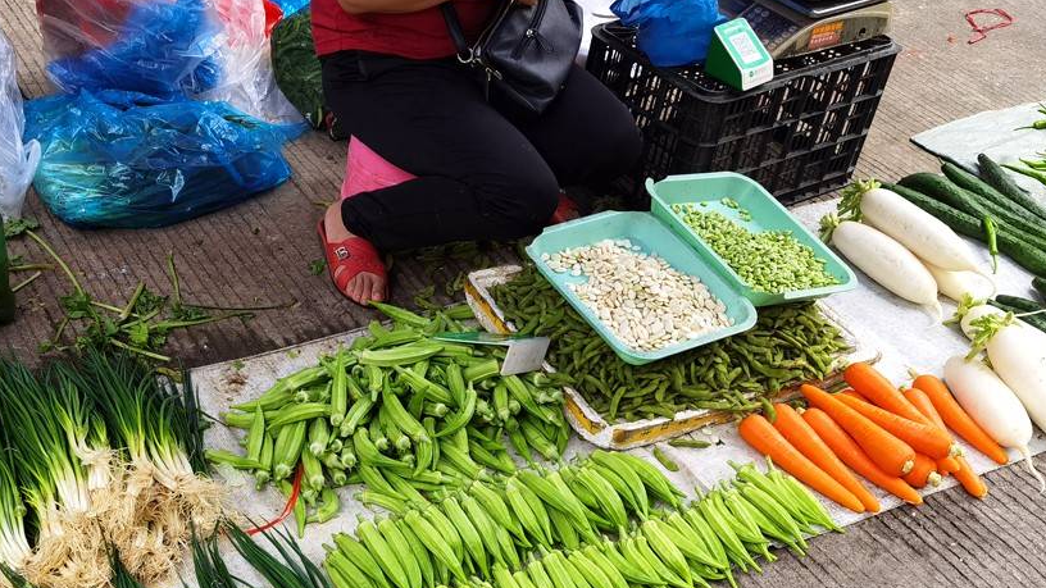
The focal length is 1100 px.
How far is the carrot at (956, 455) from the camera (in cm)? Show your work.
Edges: (905, 387), (978, 499)
True size ≈ 35.6 cm
Size in the image = sqrt((978 - 905)^2 + (499 - 387)^2) = 134 px
Depth = focal length * true size / size in the image = 1100 * 35.6 / 134 = 292.2 cm
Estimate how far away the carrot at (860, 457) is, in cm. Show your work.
Edges: (804, 410), (917, 505)
True size ≈ 39.1 cm
Size in the image = sqrt((917 - 804)^2 + (505 - 410)^2) = 148 px
Depth = focal length * true size / size in the image = 1100 * 39.1 / 148 = 290.6 cm
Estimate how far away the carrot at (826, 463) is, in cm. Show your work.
Edges: (772, 406), (873, 512)
True size ≈ 38.5 cm
Size in the image = sqrt((873 - 772)^2 + (512 - 406)^2) = 146 px
Depth = focal length * true size / size in the image = 1100 * 38.5 / 146 = 290.1 cm
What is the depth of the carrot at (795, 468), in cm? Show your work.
Edges: (742, 419), (853, 512)
True size ≈ 38.0 cm
Size in the image = sqrt((853 - 742)^2 + (512 - 419)^2) = 145 px
Depth = focal length * true size / size in the image = 1100 * 38.0 / 145 = 288.3 cm
